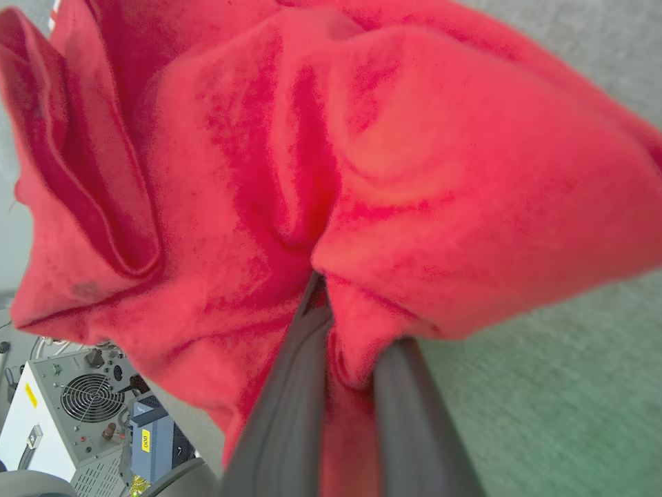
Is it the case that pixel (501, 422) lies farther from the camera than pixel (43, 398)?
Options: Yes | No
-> No
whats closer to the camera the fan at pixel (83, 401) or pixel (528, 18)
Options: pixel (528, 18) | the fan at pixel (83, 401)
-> pixel (528, 18)
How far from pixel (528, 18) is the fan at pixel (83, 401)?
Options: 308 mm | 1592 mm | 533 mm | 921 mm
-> 921 mm
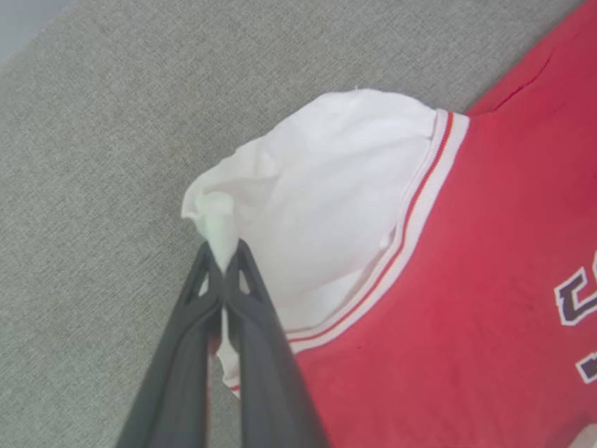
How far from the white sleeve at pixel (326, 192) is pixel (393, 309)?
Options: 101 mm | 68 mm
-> 68 mm
